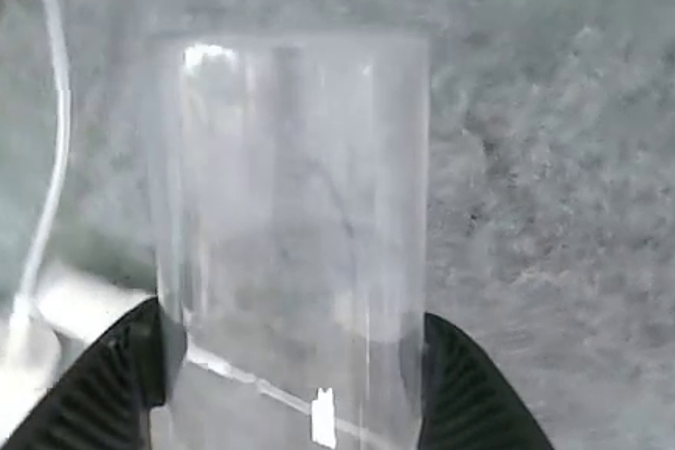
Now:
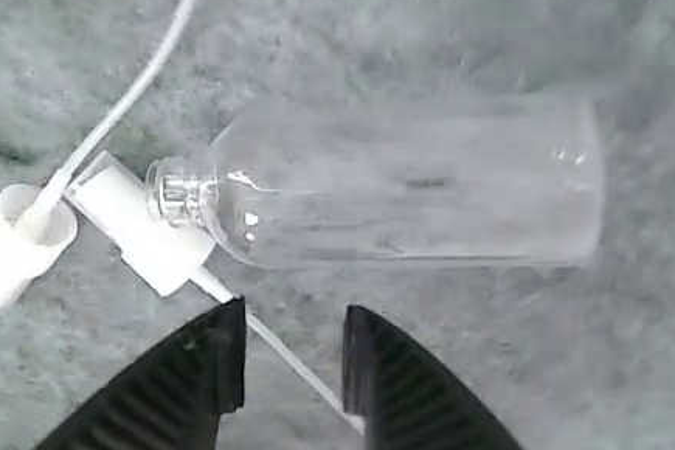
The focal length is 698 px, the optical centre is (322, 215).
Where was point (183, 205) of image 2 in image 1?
moved
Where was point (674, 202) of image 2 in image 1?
[617, 135]
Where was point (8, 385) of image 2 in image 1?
out of view
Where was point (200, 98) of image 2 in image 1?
[129, 187]
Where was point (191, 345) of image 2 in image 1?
on the gripper
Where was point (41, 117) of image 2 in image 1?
[0, 252]
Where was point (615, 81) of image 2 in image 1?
[503, 39]
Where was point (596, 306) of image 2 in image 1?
[587, 266]
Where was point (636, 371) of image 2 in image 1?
[661, 321]
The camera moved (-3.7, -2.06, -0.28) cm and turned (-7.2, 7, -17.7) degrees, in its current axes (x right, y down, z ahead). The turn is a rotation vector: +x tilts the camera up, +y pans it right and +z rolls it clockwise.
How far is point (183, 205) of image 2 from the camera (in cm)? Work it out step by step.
In image 1: it moved, so can't triangulate
Depth by eye ~ 20.5 cm
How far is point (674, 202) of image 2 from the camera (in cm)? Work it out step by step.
In image 1: (617, 135)
Lens distortion: small
Corrected for the turn = (617, 135) rotated by (7.2, -7, 17.7) degrees = (548, 130)
Parallax in x = 548 - 674 = -126 px
Pixels from centre = 548 - 322 = 226 px
Depth = (focal length * move right - pixels from centre * move ahead) / parallax = (698 * (-3.7) - 226 * (-0.28)) / (-126) = (-2582.6 - (-63.28)) / (-126) = -2519.32 / (-126) = 20.0 cm
